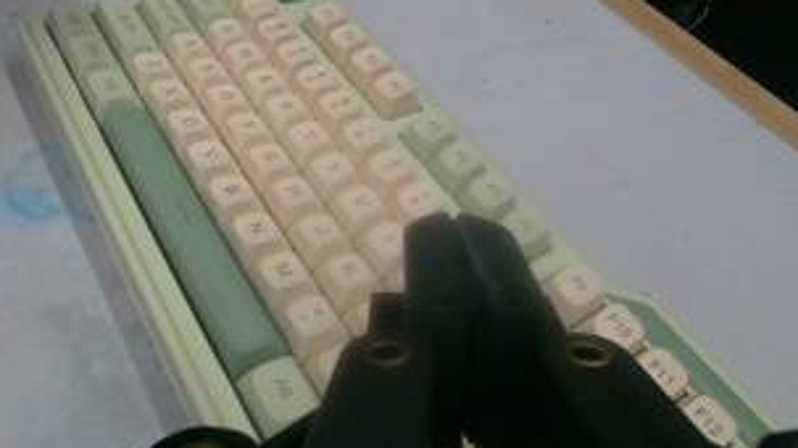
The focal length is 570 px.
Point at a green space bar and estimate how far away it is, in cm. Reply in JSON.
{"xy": [243, 336], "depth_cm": 16.5}
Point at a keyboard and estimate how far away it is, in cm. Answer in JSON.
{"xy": [267, 148], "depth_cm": 21.3}
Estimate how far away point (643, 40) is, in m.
0.418
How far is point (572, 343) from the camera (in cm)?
7.6
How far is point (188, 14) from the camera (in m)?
0.261
